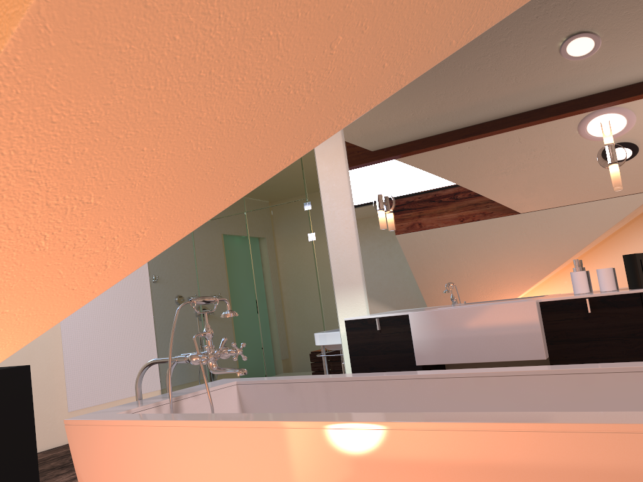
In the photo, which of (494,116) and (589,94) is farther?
(494,116)

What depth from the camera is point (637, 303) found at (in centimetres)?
239

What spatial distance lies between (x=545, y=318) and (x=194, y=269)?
3.76m

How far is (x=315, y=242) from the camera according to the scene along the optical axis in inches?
191

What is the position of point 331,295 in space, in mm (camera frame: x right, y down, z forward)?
(83, 280, 4761)

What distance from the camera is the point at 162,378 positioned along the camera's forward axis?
18.9ft

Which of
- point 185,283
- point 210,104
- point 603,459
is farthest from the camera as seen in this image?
point 185,283

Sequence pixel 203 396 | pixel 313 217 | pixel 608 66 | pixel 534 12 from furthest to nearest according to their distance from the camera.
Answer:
pixel 313 217, pixel 534 12, pixel 608 66, pixel 203 396

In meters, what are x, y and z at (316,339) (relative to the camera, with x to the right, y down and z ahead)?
(-0.03, 0.52, 3.83)

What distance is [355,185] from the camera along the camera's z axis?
3.49 m

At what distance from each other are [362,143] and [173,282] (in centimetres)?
298

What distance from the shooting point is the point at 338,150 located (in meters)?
3.57

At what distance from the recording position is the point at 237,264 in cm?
527

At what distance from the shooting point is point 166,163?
728 mm

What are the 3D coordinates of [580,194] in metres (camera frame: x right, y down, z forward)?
(1.32, -0.35, 2.84)

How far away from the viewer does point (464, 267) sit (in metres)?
3.13

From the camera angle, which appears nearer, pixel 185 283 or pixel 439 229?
pixel 439 229

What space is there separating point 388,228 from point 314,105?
8.51 feet

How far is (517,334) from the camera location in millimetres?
2558

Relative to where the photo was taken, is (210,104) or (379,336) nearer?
(210,104)

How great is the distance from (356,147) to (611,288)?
167cm

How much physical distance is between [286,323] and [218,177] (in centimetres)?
423

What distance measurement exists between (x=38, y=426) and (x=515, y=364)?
3844mm
